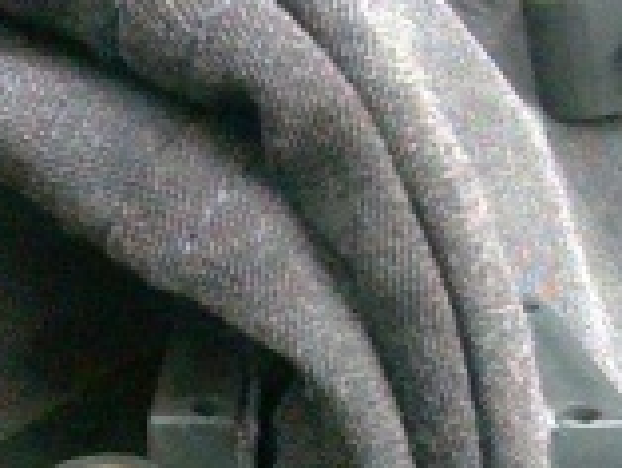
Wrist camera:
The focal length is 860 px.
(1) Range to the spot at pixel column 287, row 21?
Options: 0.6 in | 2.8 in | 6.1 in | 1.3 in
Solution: 2.8 in
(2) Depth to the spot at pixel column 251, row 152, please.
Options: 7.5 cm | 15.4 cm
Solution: 7.5 cm
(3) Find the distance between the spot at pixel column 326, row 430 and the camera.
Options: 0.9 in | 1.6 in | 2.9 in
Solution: 2.9 in
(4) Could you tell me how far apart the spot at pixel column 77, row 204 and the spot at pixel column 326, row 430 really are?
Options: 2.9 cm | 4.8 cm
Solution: 2.9 cm
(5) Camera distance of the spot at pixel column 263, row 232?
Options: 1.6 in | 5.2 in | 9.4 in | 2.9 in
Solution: 2.9 in
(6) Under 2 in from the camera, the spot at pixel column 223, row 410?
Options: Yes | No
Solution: No
